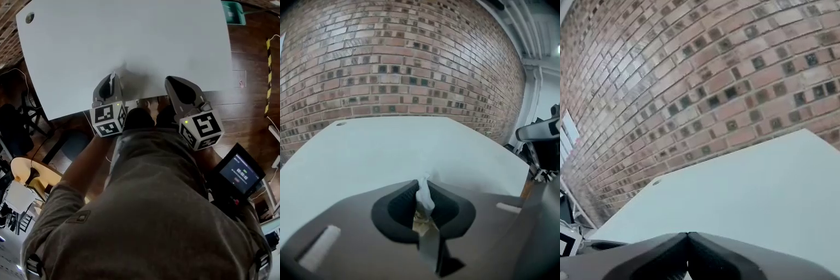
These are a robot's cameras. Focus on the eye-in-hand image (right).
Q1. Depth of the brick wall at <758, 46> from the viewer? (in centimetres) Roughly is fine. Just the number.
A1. 46

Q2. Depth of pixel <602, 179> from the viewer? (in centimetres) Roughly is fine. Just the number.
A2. 104

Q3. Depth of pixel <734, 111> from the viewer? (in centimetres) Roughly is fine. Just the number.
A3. 56

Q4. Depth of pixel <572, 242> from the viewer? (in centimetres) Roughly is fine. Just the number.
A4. 9

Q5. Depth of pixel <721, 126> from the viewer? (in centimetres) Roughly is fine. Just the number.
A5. 59

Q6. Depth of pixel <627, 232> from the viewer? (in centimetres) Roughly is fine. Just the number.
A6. 31

